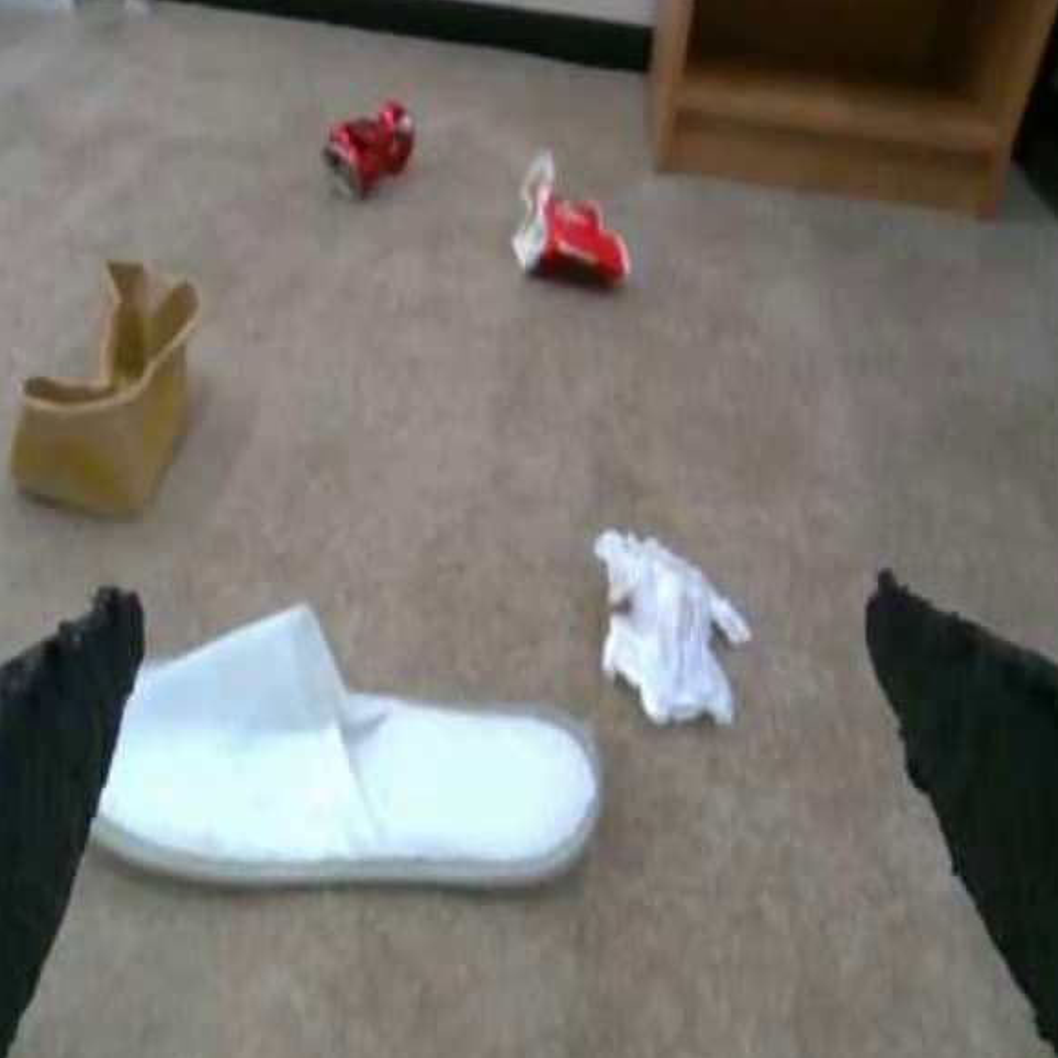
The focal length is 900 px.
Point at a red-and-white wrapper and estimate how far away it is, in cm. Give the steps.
Pixel: (568, 236)
Endpoints: (522, 269), (594, 207)
Span in pixels = √((594 - 522)² + (269 - 207)²) = 95 px
True span ≈ 8.9 cm
Distance from the camera = focal length × true span / span in pixels = 900 × 8.9 / 95 = 84.3 cm
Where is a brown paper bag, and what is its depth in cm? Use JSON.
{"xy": [109, 408], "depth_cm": 54.5}
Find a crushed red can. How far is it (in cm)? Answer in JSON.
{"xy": [370, 144], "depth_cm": 97.7}
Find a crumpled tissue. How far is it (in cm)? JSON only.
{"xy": [667, 627], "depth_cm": 53.2}
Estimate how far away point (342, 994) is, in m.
0.396
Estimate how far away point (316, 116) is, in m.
1.151
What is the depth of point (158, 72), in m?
1.230
